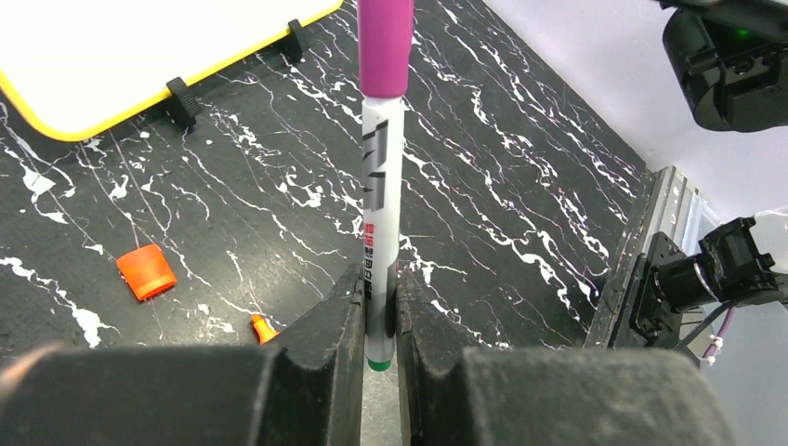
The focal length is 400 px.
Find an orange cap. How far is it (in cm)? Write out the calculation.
Pixel: (148, 272)
Edges: (135, 250), (158, 294)
Span in pixels = sqrt((158 - 135)**2 + (294 - 250)**2) = 50 px
Physical span ~ 3.4 cm
Distance from the camera = focal length * physical span / span in pixels = 400 * 3.4 / 50 = 27.2 cm
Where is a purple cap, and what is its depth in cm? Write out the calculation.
Pixel: (387, 41)
Edges: (359, 49), (411, 49)
Span in pixels = 411 - 359 = 52 px
Physical span ~ 1.0 cm
Distance from the camera = focal length * physical span / span in pixels = 400 * 1.0 / 52 = 7.7 cm
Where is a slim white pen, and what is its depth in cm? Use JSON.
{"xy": [381, 186], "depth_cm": 9.7}
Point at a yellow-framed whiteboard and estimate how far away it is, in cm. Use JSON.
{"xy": [140, 56], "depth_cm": 29.9}
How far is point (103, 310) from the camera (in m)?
0.263
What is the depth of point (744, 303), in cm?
45.5
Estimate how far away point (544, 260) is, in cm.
47.2
